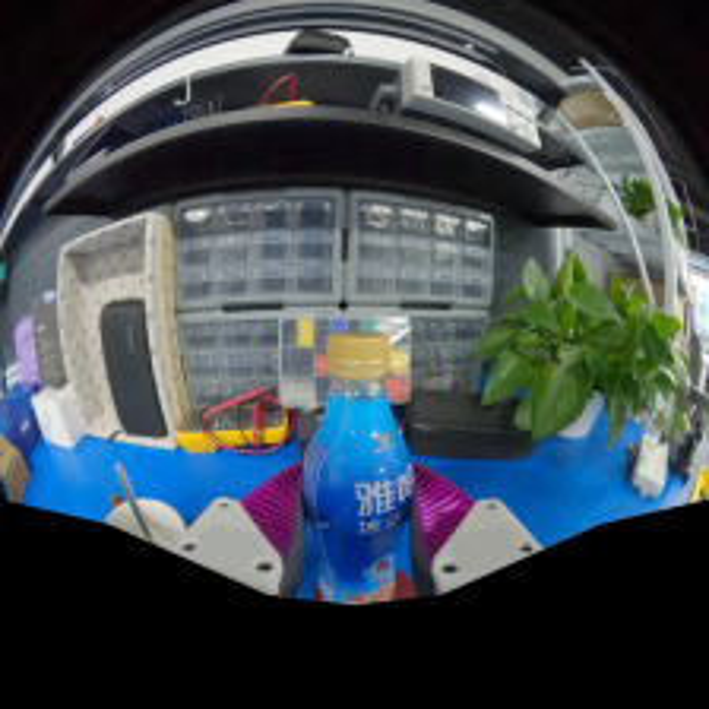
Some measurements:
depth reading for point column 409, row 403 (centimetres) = 39.9
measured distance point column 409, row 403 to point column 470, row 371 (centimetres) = 19.6
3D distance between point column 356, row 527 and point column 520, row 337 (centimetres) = 36.6
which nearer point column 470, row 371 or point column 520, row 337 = point column 520, row 337
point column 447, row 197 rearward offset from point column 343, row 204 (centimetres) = 16.9
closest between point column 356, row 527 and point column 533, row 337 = point column 356, row 527
